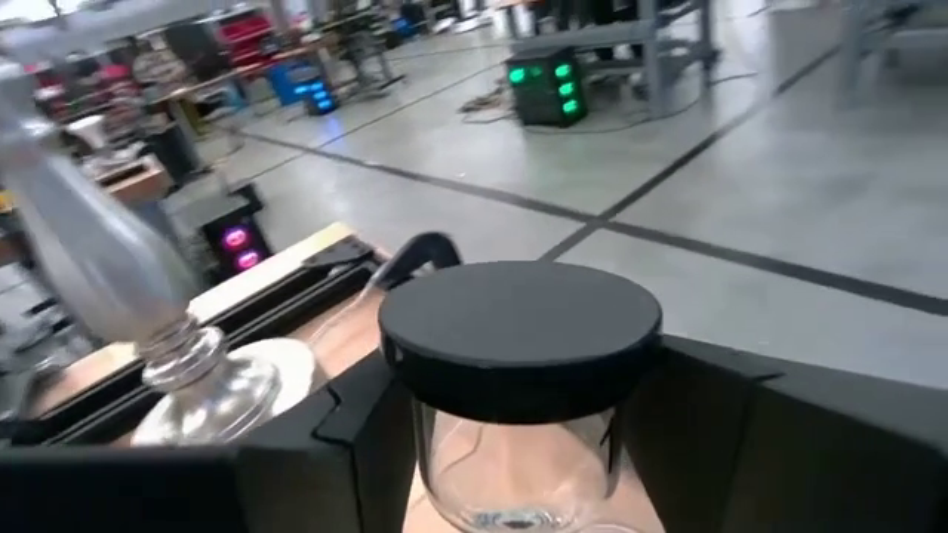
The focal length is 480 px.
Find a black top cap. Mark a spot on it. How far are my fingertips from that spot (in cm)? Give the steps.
Where the fingertips would meet: pixel (518, 347), depth: about 10.9 cm
Black top cap: pixel (522, 339), depth: about 7.4 cm
Forward = object depth - fingertip depth = 7.4 - 10.9 = -3.5 cm
Right of the fingertips: about -0.3 cm
Down from the fingertips: about -0.7 cm
Total distance = sqrt(forward^2 + right^2 + down^2) = sqrt((-3.5)^2 + (-0.3)^2 + (-0.7)^2) = 3.6 cm
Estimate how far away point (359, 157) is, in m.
4.124
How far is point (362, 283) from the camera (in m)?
0.448
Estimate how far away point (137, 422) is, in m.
0.373
